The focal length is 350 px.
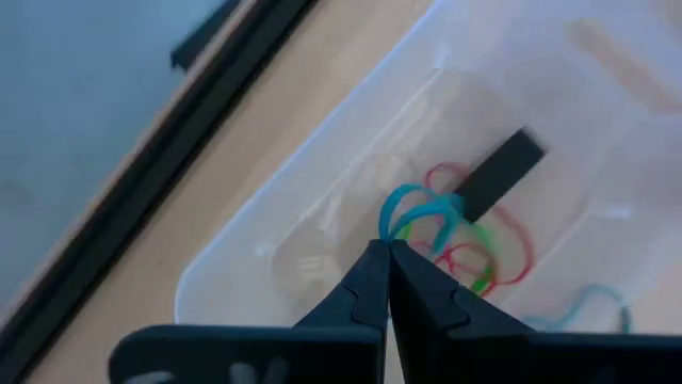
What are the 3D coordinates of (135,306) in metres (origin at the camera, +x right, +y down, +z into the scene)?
(-0.121, 0.064, 0.199)

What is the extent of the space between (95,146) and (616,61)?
30.9cm

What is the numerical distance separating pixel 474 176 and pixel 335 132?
0.265ft

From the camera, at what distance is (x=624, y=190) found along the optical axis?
19.5 cm

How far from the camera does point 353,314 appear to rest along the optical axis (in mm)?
61

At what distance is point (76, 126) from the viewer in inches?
7.98

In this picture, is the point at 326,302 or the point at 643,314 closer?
the point at 326,302

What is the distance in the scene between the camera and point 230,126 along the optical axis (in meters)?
0.201

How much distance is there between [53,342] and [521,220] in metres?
0.279

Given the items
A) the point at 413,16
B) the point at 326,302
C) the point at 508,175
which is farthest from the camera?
the point at 413,16

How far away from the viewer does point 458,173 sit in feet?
0.645

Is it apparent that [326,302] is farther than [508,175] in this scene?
No

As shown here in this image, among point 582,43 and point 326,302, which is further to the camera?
point 582,43

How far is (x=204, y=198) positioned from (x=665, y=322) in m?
0.270

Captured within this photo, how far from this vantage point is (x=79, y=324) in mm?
199

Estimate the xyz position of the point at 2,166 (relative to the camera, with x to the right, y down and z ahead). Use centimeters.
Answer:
(-20.3, -1.7, 20.3)

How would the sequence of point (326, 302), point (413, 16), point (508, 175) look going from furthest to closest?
point (413, 16) → point (508, 175) → point (326, 302)

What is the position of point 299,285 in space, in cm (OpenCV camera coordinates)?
(-2.5, 5.1, 19.7)

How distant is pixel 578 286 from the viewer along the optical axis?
193 mm

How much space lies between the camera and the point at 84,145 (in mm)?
202

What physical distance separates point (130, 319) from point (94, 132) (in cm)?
11.2

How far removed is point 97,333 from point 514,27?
0.302 meters

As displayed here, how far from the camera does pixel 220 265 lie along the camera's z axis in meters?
0.199
